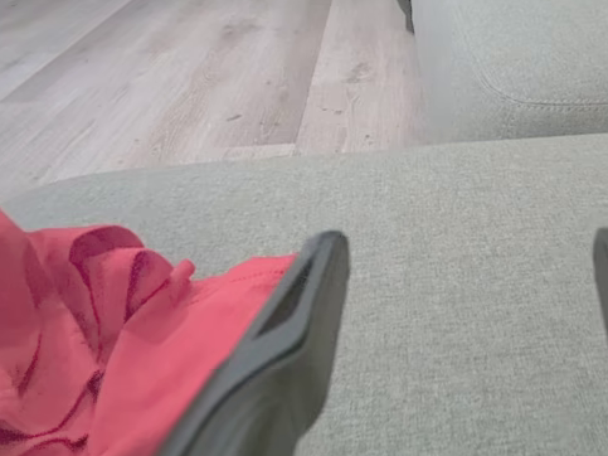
I want to know how far point x=219, y=314 is from the camera. In cm, please. Number only.
Answer:
26.3
Let me know the depth of point x=311, y=384. In cm, please. Number only.
Answer:
9.1
camera to point x=416, y=330 distance pls
In cm, please. Number only.
Answer:
24.8
Please identify which of point x=4, y=11 and point x=424, y=153 is nearest the camera.
Answer:
point x=424, y=153
How far away from the viewer does point x=184, y=193 sit in cm? Number only.
Answer:
40.0
I'm checking: point x=569, y=164 further than 52 centimeters from the camera?
Answer:
no
What's the as-the-crow-flies distance from point x=416, y=330 to point x=424, y=153 in cm? Number only.
Answer:
18.3
